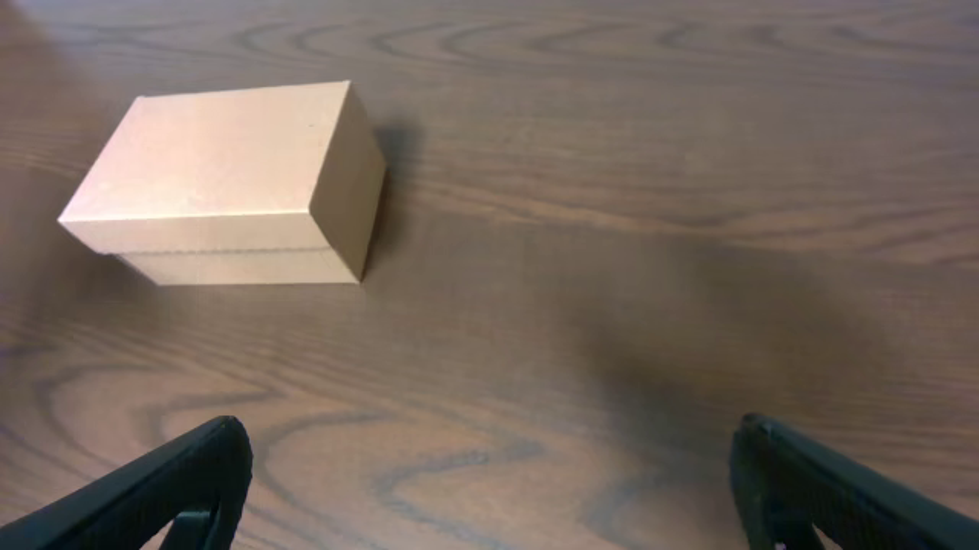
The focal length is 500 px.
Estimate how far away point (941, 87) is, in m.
0.433
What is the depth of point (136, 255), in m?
0.389
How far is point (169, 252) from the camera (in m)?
0.379
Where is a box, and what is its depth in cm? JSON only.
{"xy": [230, 191], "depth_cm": 33.9}
